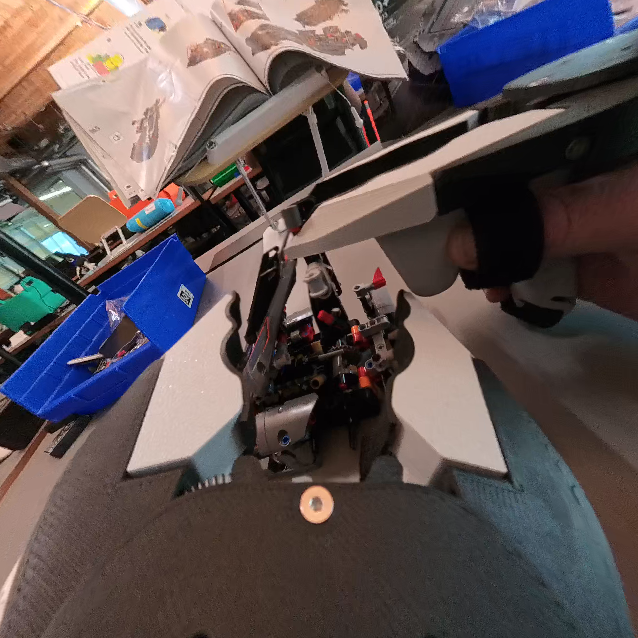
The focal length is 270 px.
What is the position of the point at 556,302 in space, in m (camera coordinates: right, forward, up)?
(0.129, 0.145, 0.009)

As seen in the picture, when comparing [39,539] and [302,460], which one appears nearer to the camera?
[39,539]

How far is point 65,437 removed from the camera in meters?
0.364

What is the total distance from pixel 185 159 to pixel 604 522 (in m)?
0.493

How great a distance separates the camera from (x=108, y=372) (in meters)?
0.343

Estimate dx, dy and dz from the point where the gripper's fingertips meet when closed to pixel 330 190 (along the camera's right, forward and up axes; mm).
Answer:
(6, -1, 56)

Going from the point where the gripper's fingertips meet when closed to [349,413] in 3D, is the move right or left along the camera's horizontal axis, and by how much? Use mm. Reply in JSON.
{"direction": "right", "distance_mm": 20}

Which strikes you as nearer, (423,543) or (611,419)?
(423,543)

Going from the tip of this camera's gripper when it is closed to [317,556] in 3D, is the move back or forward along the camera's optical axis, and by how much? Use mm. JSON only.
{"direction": "back", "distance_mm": 109}

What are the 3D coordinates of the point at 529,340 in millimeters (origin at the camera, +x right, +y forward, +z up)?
(131, 167, -13)

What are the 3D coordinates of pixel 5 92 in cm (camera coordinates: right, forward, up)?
(-482.9, 411.9, 347.9)

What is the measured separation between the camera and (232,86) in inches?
13.02

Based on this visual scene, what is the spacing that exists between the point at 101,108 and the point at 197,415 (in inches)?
20.71

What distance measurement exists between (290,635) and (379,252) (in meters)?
0.314

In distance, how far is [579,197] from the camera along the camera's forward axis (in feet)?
0.291

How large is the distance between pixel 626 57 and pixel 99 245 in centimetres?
244.4

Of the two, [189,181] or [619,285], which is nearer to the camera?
[619,285]

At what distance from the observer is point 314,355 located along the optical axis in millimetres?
207

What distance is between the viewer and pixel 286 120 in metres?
0.395

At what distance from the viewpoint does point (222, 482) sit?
0.071 metres

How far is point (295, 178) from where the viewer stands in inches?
49.43

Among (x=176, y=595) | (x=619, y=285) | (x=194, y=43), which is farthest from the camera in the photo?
(x=194, y=43)

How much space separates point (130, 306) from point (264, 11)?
0.469 m

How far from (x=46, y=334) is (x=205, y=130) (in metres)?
2.577

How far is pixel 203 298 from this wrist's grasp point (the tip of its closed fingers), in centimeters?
41.4

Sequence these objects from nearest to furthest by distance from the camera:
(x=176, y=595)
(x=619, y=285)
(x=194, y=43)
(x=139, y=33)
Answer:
(x=176, y=595) → (x=619, y=285) → (x=194, y=43) → (x=139, y=33)

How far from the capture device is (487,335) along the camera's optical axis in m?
0.182
